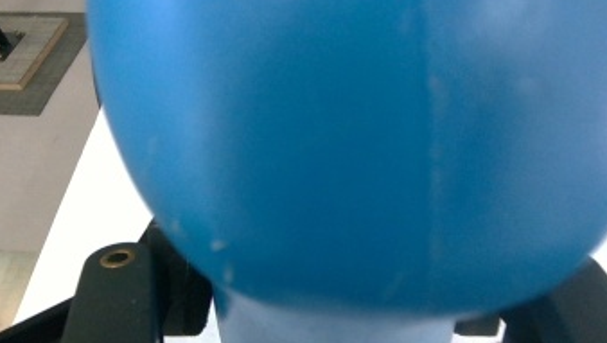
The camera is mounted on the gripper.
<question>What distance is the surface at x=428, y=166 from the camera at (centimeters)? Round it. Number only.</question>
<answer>5</answer>
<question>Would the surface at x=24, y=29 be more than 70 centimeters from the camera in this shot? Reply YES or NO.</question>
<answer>YES.</answer>
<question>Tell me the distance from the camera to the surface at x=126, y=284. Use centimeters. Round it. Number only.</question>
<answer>7</answer>
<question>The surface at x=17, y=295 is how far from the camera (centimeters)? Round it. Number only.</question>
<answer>30</answer>
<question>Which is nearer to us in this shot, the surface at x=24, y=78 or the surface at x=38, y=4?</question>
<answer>surface at x=24, y=78</answer>
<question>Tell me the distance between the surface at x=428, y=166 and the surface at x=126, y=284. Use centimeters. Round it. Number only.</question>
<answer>5</answer>
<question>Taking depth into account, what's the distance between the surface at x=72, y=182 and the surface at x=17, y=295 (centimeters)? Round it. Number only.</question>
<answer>14</answer>
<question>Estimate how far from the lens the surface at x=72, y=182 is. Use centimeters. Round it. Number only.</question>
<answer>24</answer>
